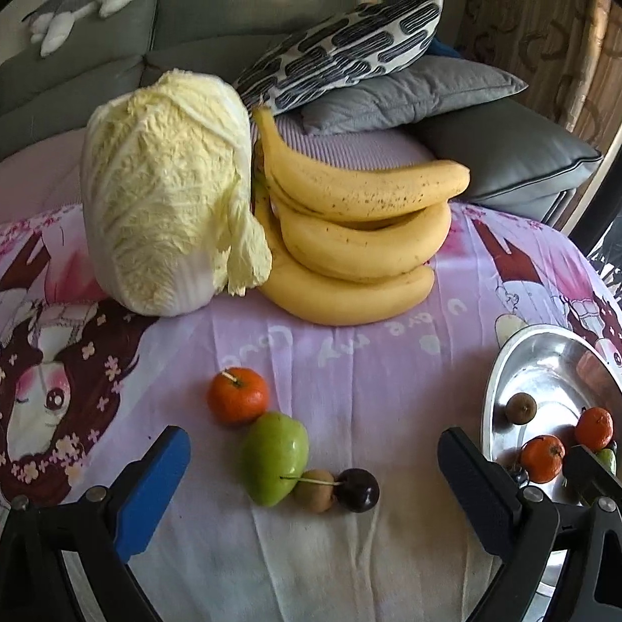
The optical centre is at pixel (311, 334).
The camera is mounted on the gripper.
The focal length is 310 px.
> pos of the tangerine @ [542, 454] relative to cam, x right, y down, z forward, in centimetres
(16.5, 7.9, 16.3)
> Measured from the camera, what are the coordinates of the green mango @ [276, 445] along x right, y down, z forward? Please use centimetres.
(-1.9, 5.3, 15.3)
